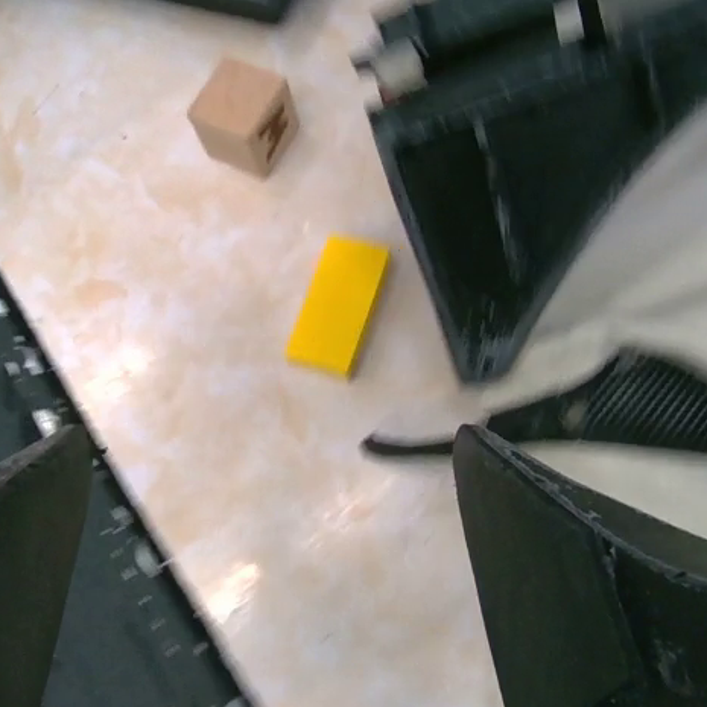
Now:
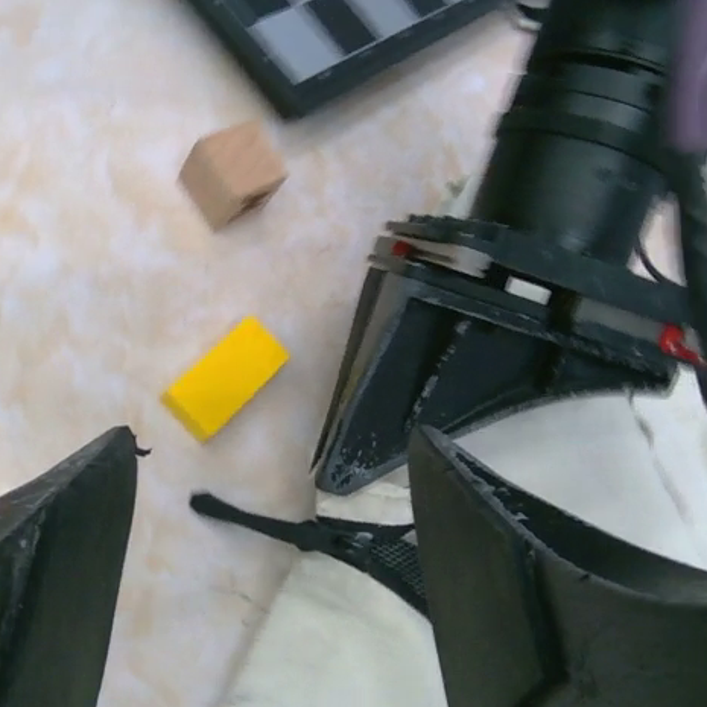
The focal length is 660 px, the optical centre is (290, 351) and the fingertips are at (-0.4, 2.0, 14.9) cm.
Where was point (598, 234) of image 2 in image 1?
out of view
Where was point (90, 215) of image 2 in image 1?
[154, 240]
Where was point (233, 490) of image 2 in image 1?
[405, 411]
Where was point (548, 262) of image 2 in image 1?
out of view
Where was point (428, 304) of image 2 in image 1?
[420, 145]
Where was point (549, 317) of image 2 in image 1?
[584, 48]
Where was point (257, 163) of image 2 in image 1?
[251, 89]
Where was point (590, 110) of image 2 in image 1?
out of view
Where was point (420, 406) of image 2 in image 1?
[509, 241]
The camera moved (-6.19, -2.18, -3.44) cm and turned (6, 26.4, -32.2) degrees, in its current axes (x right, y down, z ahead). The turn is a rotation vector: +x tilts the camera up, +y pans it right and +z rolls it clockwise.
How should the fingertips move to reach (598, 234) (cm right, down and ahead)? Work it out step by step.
Same point in image 1: out of view, so can't triangulate
Estimated depth ≈ 19.5 cm
Right of the camera = (x − centre x) × depth / focal length = (598 − 290) × 19.5 / 660 = 9.1 cm
Down from the camera = (y − centre y) × depth / focal length = (234 − 351) × 19.5 / 660 = -3.5 cm
Offset = (right, down, depth) − fingertips = (9.1, -3.5, 19.5) − (-0.4, 2.0, 14.9) = (9.5, -5.5, 4.6) cm
Is that point where the fingertips would close? no
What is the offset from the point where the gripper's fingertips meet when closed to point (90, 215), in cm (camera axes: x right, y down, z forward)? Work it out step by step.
Same point in image 1: (154, 240)
Lens distortion: small
With the camera's turn undone = (154, 240) rotated by (-6, -26.4, 32.2) degrees = (-114, 133)
Disparity in x = -114 − 90 = -204 px
Pixels from centre = -114 − 290 = -404 px
Depth = (focal length × move right − pixels from centre × move ahead) / disparity = (660 × (-6.19) − (-404) × (-3.44)) / (-204) = (-4085.4 − 1389.76) / (-204) = -5475.16 / (-204) = 26.8 cm
Right of the camera = (x − centre x) × depth / focal length = (90 − 290) × 26.8 / 660 = -8.1 cm
Down from the camera = (y − centre y) × depth / focal length = (215 − 351) × 26.8 / 660 = -5.5 cm
Offset = (right, down, depth) − fingertips = (-8.1, -5.5, 26.8) − (-0.4, 2.0, 14.9) = (-7.7, -7.5, 11.9) cm
Is that point where the fingertips would close? no
